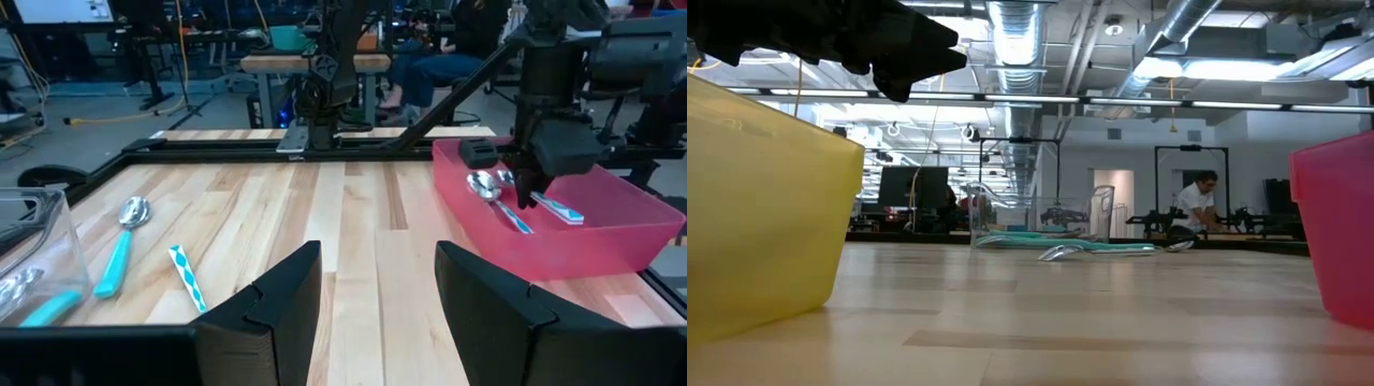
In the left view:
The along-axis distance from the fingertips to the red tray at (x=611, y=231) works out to 0.204 m.
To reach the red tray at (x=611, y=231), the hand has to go right.
